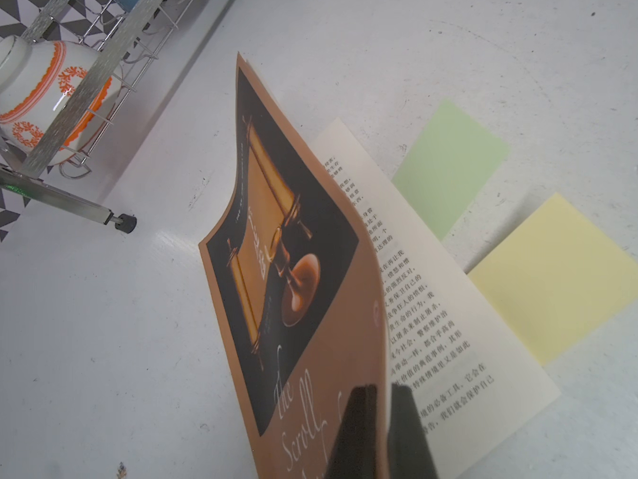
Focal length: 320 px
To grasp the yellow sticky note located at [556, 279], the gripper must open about 6.0 cm.
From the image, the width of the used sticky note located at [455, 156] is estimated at 6.5 cm.
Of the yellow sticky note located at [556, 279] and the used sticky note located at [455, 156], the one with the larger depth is the used sticky note.
